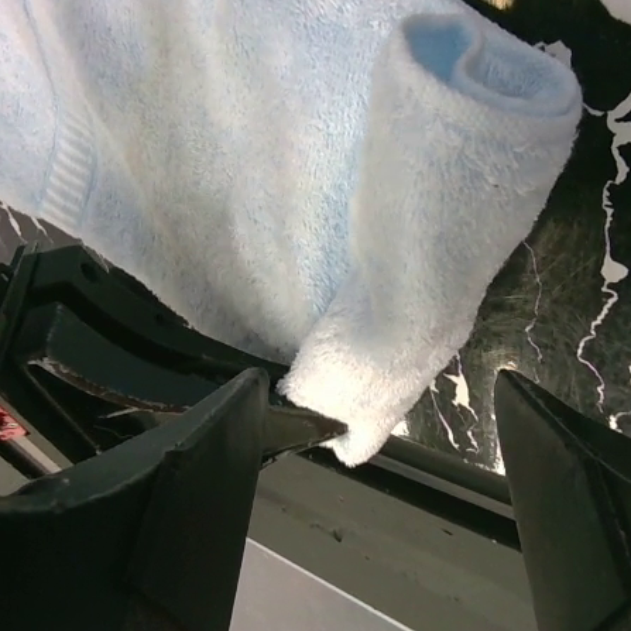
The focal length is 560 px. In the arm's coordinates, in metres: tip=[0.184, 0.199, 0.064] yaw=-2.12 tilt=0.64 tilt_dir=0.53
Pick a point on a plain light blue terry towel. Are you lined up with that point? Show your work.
Plain light blue terry towel: at (316, 153)
Going straight down, the gripper lands at: (411, 351)
Gap right in the image ≈ -0.047 m
Gap up in the image ≈ 0.045 m
Image right, in the arm's axes = (cos(yaw), sin(yaw)) = (cos(-2.12), sin(-2.12)) = (-0.522, -0.853)
Image up, in the arm's axes = (-sin(yaw), cos(yaw)) = (0.853, -0.522)
Move = gap right * image right + gap up * image up = -0.047 * (-0.522, -0.853) + 0.045 * (0.853, -0.522) = (0.063, 0.017) m
Goal = tip + move = (0.184, 0.199) + (0.063, 0.017) = (0.247, 0.216) m
Distance to move = sqrt(0.063^2 + 0.017^2) = 0.065 m
Lined up (within 0.02 m)? 0.065 >= 0.02, so no
